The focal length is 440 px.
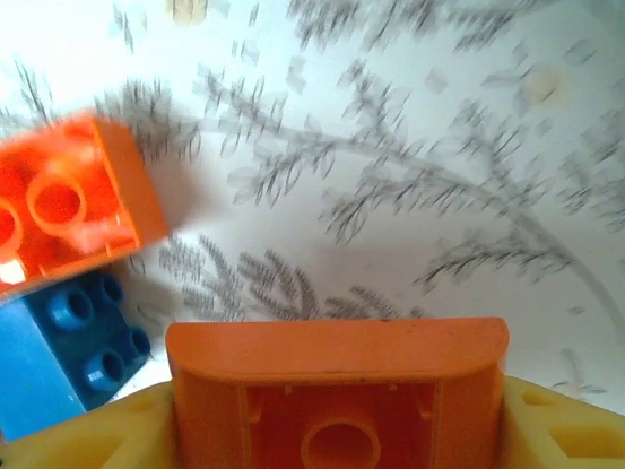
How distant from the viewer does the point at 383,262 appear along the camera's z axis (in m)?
0.12

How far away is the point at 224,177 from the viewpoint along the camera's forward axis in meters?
0.12

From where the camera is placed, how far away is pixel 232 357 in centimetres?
6.6

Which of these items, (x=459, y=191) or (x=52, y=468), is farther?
(x=459, y=191)

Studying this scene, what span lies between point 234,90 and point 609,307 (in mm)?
122

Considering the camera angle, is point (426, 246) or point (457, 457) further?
point (426, 246)

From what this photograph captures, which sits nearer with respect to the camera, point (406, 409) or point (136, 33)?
point (406, 409)

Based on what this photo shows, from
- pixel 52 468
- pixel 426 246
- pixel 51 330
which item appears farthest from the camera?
pixel 426 246

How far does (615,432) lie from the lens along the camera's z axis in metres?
0.07

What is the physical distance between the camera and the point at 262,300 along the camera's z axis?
0.12 m

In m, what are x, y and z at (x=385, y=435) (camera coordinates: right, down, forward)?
(0.012, 0.033, 0.070)

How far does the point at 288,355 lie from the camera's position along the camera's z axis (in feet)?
0.22

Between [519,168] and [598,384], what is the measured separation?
0.07 metres

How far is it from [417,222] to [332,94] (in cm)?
4.2

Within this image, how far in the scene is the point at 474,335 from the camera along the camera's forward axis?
6.8 cm

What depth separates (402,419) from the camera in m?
0.07

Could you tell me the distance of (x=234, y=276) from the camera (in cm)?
12.4

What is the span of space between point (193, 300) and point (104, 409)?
0.05m

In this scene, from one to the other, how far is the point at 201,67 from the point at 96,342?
7.5 cm

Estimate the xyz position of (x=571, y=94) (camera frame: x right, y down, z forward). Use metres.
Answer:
(0.070, -0.038, 0.117)

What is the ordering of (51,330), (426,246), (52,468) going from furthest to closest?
(426,246), (51,330), (52,468)

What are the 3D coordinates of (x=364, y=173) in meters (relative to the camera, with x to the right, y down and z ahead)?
(0.014, -0.017, 0.120)

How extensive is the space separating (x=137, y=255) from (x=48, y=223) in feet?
0.09
